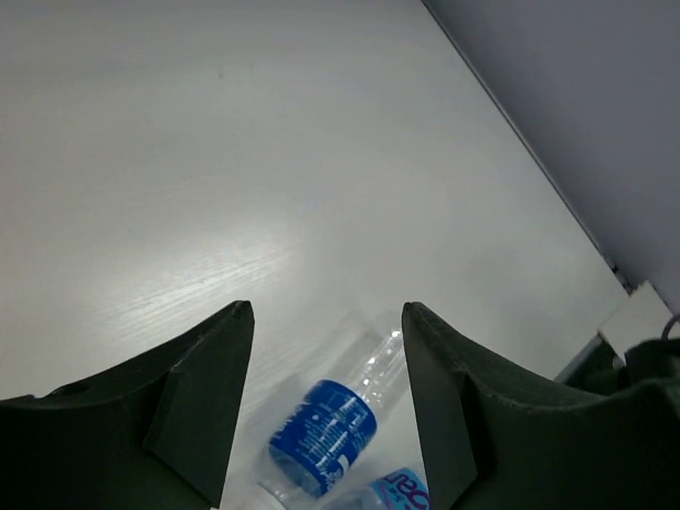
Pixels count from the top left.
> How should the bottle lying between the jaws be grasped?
Gently, around its middle, to avoid crushing it.
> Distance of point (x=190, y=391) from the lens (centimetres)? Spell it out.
nine centimetres
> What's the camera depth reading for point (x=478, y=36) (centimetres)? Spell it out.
eighty centimetres
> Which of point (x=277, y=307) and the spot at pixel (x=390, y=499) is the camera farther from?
point (x=277, y=307)
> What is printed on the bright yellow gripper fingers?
The gripper fingers are black, not yellow.
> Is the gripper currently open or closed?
The gripper is open, with a gap between its two fingers.
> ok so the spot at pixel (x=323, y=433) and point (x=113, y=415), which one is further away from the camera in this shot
the spot at pixel (x=323, y=433)
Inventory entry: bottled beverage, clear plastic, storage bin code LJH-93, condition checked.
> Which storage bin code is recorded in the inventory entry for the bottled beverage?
The recorded storage bin code is LJH-93.
